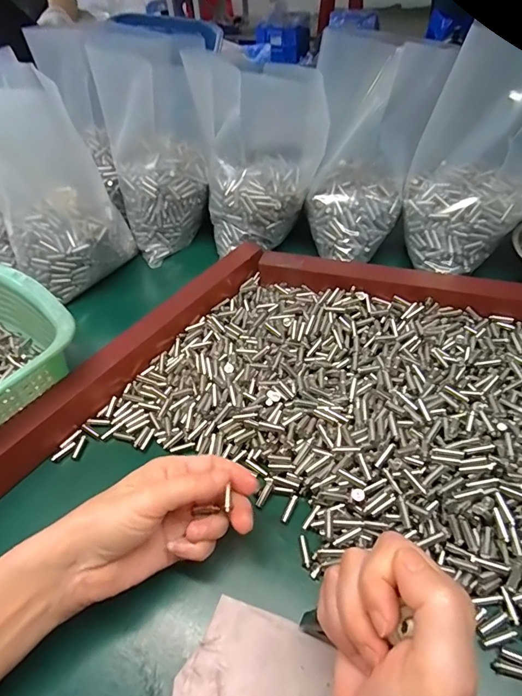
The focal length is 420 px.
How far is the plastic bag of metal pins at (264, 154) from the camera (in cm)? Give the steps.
Edge pixels: (185, 51), (222, 257)
Actual size ≈ 24.1 cm
Apparent size = √((222 - 185)² + (257 - 51)²) = 209 px
Depth = focal length × actual size / apparent size = 420 × 24.1 / 209 = 48.4 cm
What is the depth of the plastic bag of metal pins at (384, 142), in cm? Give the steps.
Edge pixels: (391, 34), (351, 260)
Actual size ≈ 24.4 cm
Apparent size = √((391 - 351)² + (260 - 34)²) = 230 px
Depth = focal length × actual size / apparent size = 420 × 24.4 / 230 = 44.6 cm
